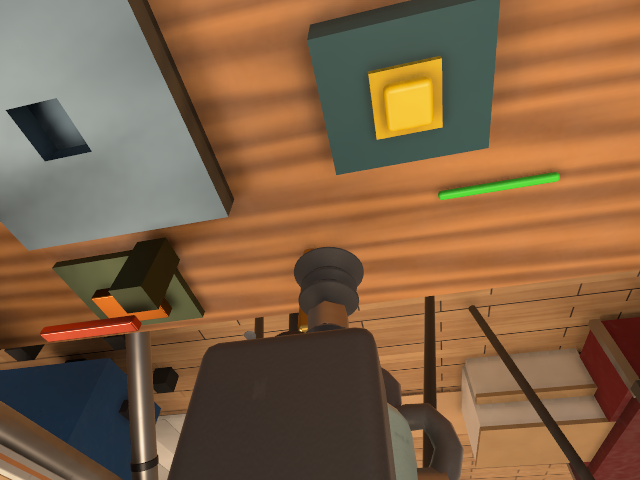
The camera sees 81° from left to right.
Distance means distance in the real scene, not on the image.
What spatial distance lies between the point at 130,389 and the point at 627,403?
194.3 centimetres

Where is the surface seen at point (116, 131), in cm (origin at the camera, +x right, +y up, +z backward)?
(-19.3, 10.3, -35.9)

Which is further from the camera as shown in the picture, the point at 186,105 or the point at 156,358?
the point at 156,358

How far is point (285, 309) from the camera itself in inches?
22.87

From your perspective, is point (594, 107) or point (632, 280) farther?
point (632, 280)

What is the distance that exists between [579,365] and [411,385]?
34.01 inches

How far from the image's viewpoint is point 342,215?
46.2 cm

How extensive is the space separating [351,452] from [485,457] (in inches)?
96.46

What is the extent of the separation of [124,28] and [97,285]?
36.6cm

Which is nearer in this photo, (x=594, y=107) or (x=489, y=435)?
(x=594, y=107)

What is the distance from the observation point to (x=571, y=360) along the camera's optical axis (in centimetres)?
191.6

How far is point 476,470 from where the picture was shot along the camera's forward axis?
10.153 feet

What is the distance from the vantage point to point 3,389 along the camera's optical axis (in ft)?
5.677

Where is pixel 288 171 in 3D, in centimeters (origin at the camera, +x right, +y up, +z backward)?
(-3.5, 7.7, -42.4)

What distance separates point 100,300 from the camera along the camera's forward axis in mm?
529

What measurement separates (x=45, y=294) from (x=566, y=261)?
29.41 inches

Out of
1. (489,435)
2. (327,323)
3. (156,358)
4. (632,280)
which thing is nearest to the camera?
(327,323)

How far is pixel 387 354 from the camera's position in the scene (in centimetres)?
203.1

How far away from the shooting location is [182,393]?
2.350m

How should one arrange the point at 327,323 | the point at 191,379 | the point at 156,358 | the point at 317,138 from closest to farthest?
1. the point at 327,323
2. the point at 317,138
3. the point at 156,358
4. the point at 191,379

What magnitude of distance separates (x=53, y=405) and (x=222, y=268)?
1609mm

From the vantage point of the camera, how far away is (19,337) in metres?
0.642

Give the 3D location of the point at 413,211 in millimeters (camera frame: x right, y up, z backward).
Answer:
(113, 34, -456)
